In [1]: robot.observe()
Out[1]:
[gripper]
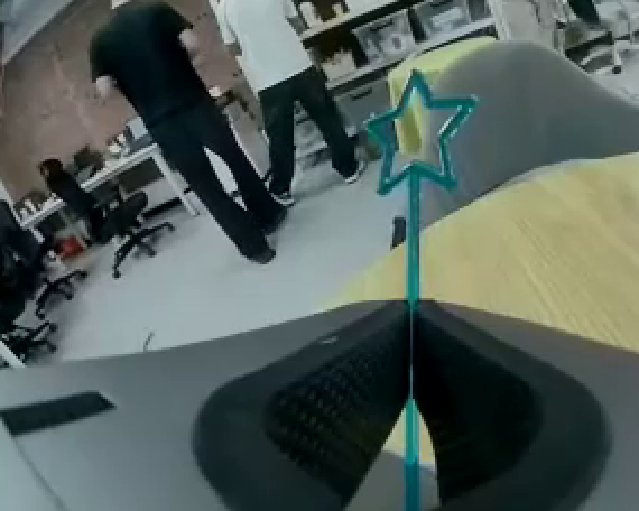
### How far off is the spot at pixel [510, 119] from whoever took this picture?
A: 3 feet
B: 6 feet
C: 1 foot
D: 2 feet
D

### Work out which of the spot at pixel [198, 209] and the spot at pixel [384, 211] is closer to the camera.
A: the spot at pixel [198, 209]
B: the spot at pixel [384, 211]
B

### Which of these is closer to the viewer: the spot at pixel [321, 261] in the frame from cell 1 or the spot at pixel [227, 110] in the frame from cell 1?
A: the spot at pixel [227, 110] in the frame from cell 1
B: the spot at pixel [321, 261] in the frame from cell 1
B

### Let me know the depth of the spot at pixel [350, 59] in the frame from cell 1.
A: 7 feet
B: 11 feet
A

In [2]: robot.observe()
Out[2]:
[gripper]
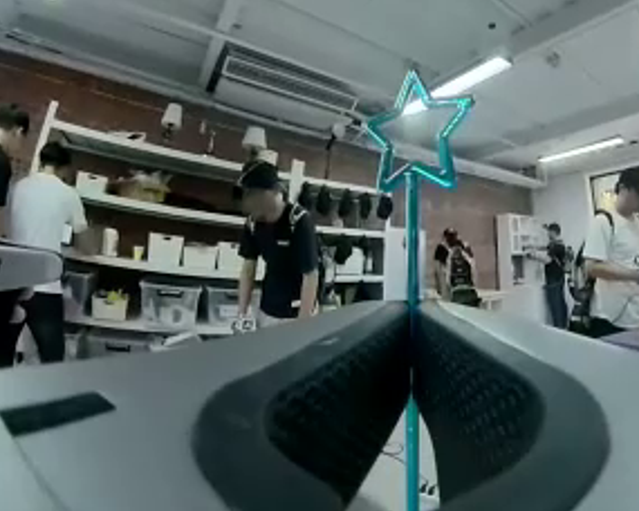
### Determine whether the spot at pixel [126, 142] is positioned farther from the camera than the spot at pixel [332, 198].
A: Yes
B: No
B

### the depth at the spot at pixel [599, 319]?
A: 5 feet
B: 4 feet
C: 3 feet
A

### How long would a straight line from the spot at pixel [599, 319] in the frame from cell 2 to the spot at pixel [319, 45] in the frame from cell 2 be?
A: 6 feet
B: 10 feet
B

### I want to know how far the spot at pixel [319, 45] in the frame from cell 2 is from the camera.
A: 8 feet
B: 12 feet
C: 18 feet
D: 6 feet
A

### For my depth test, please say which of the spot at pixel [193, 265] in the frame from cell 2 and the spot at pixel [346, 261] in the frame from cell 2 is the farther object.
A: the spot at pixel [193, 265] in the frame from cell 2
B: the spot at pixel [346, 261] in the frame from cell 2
B

